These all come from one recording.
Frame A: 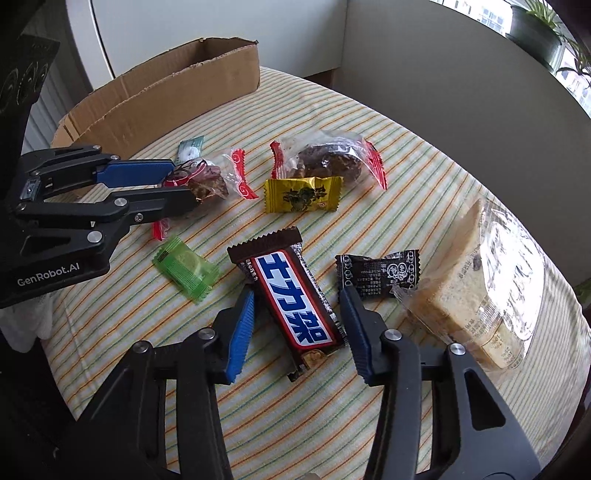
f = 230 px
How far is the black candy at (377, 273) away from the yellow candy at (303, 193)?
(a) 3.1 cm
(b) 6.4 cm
b
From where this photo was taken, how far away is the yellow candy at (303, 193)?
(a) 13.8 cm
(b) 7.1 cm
a
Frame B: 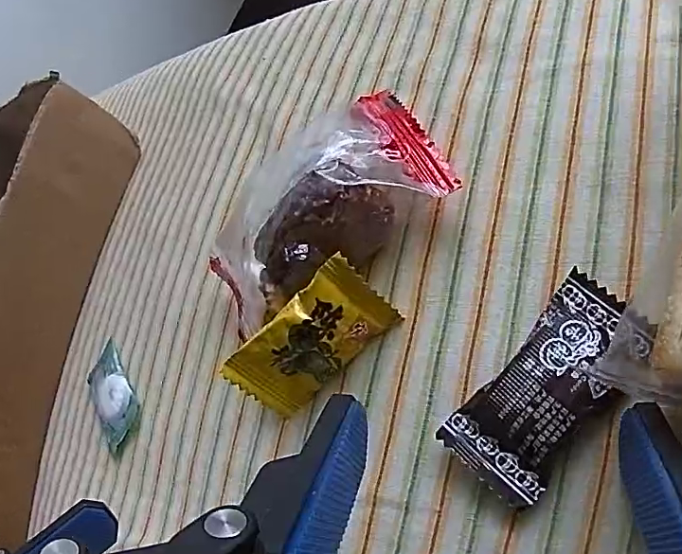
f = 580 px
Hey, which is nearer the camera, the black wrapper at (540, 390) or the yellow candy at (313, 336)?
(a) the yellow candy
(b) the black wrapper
b
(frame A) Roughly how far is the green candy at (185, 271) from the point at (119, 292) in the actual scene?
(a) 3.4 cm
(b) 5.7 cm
b
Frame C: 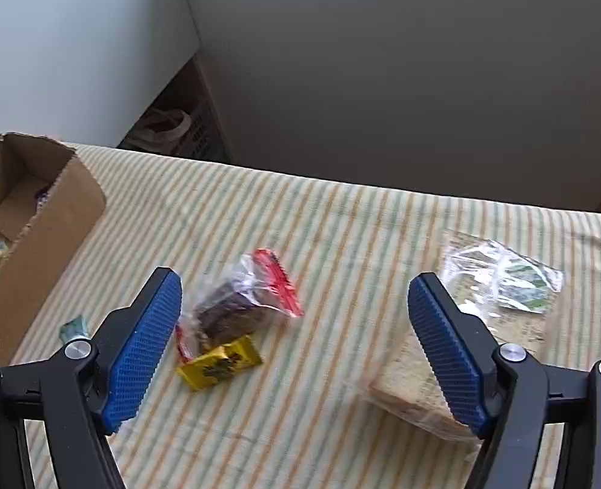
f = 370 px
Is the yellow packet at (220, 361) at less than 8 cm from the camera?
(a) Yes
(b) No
b
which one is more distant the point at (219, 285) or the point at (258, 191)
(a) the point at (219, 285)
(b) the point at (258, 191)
b
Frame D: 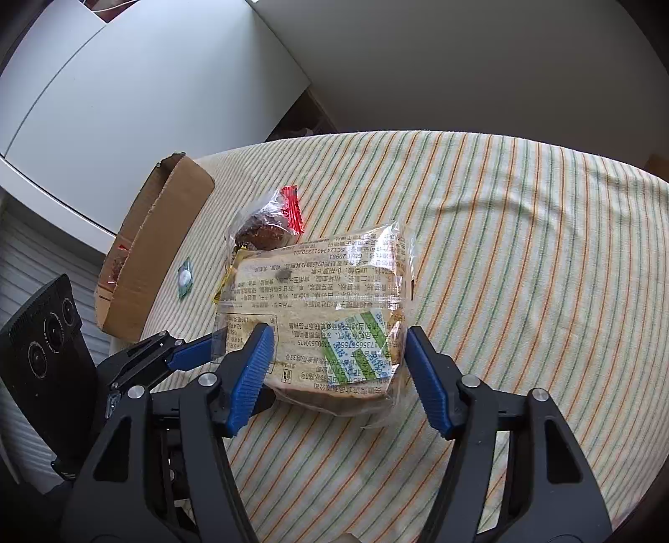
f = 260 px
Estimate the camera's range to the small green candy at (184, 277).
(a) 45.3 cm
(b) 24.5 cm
b
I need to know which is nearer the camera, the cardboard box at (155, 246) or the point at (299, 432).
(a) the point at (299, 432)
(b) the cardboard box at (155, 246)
a
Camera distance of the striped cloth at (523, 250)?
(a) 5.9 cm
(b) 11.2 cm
b
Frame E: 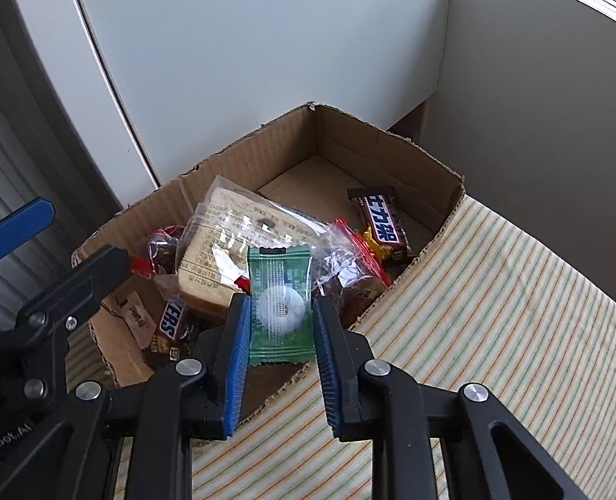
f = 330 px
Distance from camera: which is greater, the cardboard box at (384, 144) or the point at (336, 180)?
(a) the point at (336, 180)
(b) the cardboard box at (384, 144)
a
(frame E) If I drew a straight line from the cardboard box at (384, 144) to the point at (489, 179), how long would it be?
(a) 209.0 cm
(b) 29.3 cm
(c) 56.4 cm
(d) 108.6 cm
c
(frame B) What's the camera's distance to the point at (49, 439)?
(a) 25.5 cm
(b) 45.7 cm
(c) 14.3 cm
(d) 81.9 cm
a
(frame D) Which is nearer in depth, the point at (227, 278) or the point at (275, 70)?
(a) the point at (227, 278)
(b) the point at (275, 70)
a
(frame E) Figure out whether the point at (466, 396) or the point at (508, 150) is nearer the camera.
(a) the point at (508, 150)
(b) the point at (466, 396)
b
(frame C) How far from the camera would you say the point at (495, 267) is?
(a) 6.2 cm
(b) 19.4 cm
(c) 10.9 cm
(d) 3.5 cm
b
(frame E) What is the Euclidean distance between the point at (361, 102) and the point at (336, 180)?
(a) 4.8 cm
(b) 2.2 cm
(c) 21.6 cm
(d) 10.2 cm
c
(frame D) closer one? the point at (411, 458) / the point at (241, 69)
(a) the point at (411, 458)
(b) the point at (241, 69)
a
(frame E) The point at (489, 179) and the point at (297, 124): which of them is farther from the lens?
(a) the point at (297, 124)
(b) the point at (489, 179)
b
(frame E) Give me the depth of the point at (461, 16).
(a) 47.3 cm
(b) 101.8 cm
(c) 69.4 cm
a
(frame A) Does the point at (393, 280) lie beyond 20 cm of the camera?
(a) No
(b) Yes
a
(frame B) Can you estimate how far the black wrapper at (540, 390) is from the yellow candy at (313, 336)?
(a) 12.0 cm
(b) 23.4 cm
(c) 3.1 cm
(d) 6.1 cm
d
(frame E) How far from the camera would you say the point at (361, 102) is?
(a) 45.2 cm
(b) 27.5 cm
a
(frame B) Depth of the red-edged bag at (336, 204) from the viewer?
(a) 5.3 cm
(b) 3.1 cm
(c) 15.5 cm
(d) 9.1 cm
c
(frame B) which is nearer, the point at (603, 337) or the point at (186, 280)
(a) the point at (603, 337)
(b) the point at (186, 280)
a
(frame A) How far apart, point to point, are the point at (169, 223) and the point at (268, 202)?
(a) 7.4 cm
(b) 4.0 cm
a
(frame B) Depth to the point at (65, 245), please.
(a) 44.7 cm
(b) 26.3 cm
b
